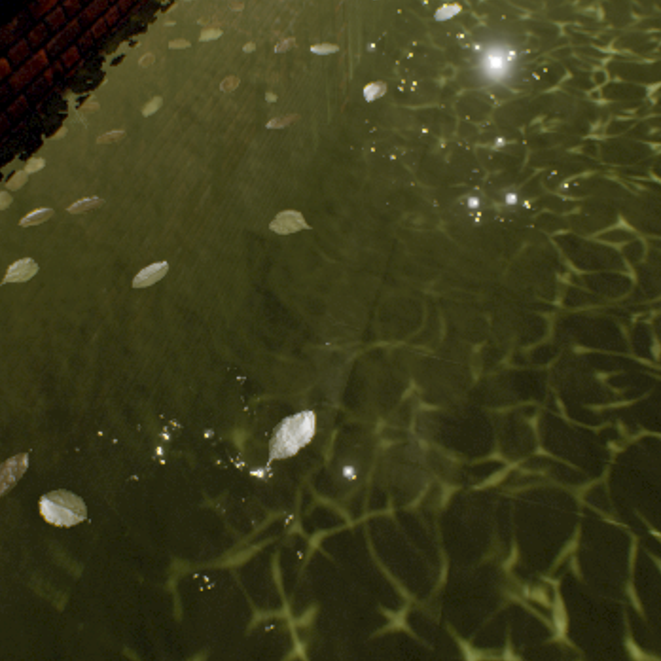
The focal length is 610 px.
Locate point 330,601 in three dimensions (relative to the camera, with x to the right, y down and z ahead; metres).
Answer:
(-0.04, 2.20, 5.00)

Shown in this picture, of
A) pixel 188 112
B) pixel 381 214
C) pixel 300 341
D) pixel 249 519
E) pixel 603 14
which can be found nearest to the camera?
pixel 188 112

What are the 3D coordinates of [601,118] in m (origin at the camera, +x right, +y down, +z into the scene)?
(3.81, -3.09, 9.49)

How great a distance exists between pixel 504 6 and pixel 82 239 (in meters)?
10.5

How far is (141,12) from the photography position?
3.59m

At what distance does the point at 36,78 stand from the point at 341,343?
4121mm

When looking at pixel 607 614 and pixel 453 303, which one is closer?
pixel 607 614

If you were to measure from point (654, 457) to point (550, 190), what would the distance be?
376 cm

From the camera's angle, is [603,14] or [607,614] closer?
[607,614]

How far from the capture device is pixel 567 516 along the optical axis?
18.4 feet

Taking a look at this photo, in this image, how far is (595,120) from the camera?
372 inches

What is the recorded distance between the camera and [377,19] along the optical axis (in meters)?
9.66

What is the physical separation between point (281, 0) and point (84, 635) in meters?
5.74

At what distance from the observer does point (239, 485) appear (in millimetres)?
5290

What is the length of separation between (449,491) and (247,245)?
2.99 meters

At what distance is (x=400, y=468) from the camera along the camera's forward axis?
5770 millimetres

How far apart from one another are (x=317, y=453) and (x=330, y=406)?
0.52m

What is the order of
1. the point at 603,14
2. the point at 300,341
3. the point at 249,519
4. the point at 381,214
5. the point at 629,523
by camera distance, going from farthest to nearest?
the point at 603,14, the point at 381,214, the point at 300,341, the point at 629,523, the point at 249,519

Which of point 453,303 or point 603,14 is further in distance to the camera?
point 603,14

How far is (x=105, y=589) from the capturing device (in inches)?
171

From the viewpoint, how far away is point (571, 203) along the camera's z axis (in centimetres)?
828

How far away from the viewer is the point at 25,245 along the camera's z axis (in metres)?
2.99

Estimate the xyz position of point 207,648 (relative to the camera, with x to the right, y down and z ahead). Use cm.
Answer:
(-97, 242, 455)
